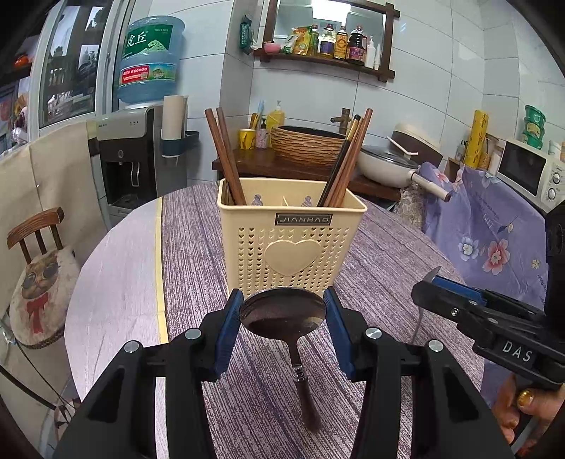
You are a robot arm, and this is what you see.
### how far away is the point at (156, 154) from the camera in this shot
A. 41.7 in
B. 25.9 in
B

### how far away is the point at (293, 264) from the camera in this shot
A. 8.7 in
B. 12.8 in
A

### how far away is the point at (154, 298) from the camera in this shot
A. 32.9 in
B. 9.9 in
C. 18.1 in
B

